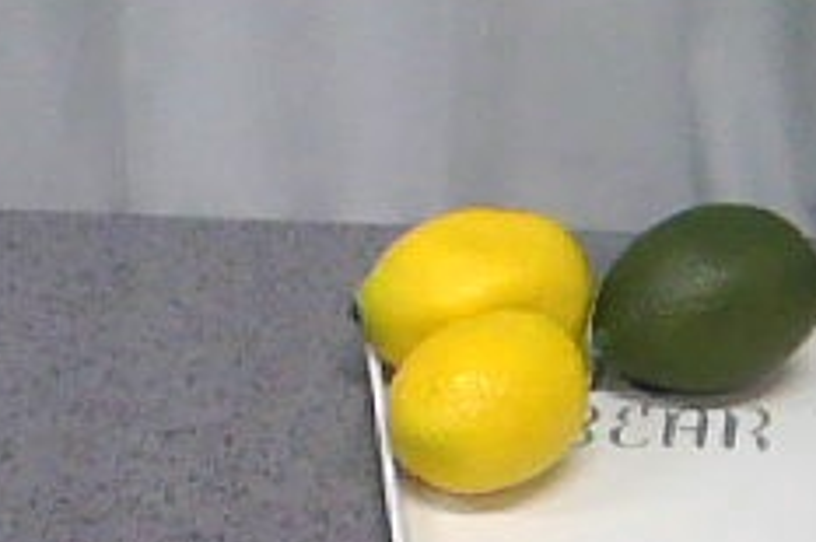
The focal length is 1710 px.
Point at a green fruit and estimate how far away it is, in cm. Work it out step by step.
Pixel: (712, 295)
Edges: (709, 204), (709, 389)
Size in pixels = 389 − 204 = 185 px
Actual size ≈ 6.6 cm
Distance = focal length × actual size / size in pixels = 1710 × 6.6 / 185 = 61.0 cm
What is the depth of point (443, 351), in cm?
55.4
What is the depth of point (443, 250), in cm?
59.7
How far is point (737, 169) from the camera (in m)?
0.754
